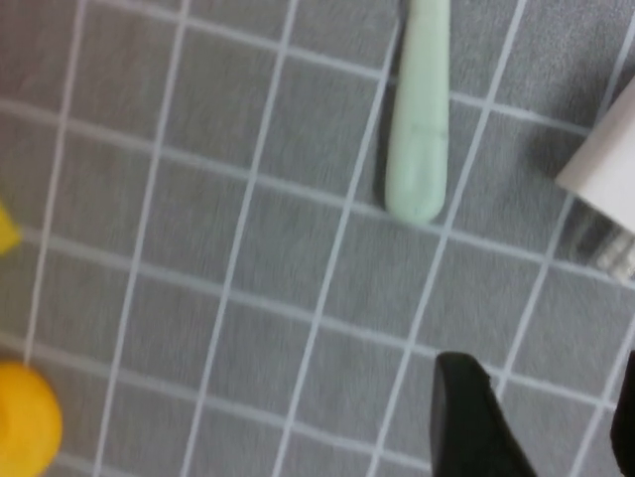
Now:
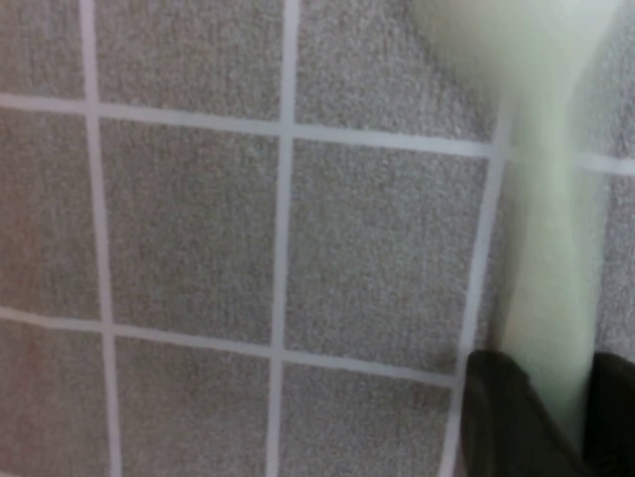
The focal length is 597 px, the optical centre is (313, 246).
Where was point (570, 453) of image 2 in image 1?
on the gripper
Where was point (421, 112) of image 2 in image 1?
out of view
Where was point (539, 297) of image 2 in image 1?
[416, 40]
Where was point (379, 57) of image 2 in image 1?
out of view
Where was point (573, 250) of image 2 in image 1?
[435, 15]
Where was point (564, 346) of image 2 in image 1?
[425, 67]
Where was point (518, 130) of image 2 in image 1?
out of view
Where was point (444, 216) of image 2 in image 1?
out of view
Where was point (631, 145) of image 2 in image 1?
out of view
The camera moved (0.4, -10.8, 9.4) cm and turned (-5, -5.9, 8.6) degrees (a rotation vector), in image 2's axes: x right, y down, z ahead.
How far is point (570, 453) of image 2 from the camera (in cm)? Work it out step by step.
Same point in image 1: it moves with the camera, so can't triangulate
Estimated depth ≈ 7.7 cm
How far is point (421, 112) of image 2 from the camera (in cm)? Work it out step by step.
Same point in image 1: out of view, so can't triangulate
Estimated depth ≈ 10.6 cm
